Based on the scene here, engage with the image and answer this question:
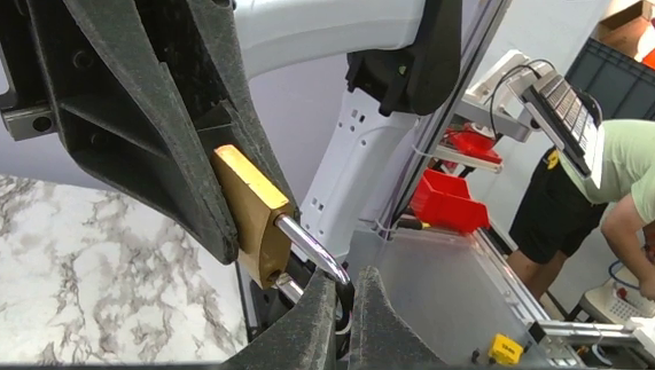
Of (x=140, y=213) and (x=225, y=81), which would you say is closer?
(x=225, y=81)

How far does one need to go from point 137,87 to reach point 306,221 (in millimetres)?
405

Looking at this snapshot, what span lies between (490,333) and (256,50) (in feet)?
2.172

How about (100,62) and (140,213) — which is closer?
(100,62)

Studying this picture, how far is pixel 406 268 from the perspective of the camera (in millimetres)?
877

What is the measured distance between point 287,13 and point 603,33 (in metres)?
2.848

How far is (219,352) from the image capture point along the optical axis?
58.4 centimetres

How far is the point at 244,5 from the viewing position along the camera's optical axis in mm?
298

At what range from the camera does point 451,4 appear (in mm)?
399

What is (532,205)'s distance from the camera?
190.8 centimetres

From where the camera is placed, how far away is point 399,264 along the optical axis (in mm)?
883

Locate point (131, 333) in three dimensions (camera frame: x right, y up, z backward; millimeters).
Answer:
(-218, -167, -565)

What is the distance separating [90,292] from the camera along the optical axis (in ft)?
1.952

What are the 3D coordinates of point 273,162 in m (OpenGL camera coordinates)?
(-0.017, 0.007, -0.164)

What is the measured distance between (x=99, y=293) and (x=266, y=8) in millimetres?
437

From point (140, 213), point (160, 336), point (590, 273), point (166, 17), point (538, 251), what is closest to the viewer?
point (166, 17)

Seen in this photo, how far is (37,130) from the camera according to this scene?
0.609 ft

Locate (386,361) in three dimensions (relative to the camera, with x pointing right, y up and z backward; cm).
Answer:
(0.9, -2.8, -7.7)

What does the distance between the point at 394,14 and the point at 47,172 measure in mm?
596

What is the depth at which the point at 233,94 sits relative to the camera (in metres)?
0.162

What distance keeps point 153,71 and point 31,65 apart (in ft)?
0.198

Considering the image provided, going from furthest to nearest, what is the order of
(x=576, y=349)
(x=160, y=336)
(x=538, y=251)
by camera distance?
(x=538, y=251) → (x=576, y=349) → (x=160, y=336)

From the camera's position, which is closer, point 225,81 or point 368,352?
point 368,352
